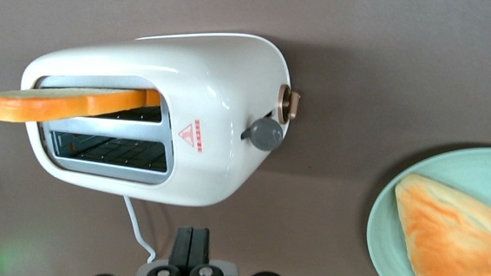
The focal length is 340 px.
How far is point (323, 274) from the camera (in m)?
0.409
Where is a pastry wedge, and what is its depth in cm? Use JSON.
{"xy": [446, 251], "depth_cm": 29.5}
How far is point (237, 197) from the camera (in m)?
0.432
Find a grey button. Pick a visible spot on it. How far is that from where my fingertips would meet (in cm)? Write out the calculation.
Where the fingertips would meet: at (196, 239), depth ≈ 15.5 cm
Grey button: at (266, 134), depth ≈ 23.6 cm
Forward = object depth − fingertip depth = 23.6 − 15.5 = 8.1 cm
Right of the fingertips ≈ 4.5 cm
Down from the fingertips ≈ -4.7 cm
Total distance = √(forward² + right² + down²) = √(8.1² + 4.5² + (-4.7)²) = 10.4 cm
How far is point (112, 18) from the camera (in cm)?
43.6
